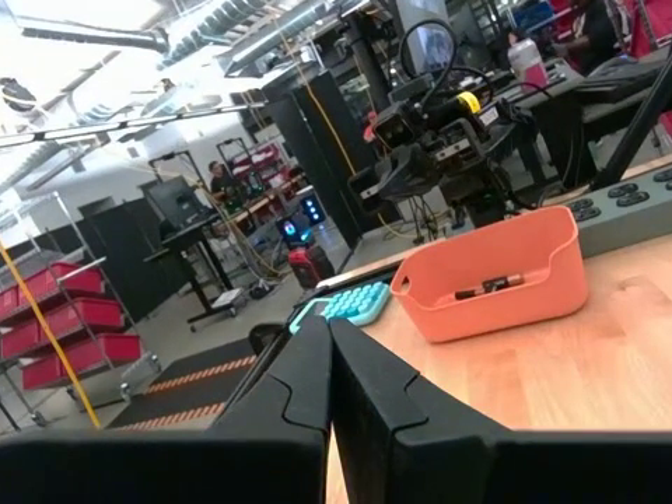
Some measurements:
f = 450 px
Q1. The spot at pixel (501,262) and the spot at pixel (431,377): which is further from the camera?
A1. The spot at pixel (501,262).

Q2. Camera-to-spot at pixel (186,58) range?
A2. ~4.526m.

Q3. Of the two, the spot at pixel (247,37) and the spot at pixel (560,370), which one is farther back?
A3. The spot at pixel (247,37).

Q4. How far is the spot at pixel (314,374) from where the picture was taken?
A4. ~0.073m.

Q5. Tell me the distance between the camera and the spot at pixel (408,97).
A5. ~0.617m.

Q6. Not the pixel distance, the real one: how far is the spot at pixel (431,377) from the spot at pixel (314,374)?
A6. ~0.435m.

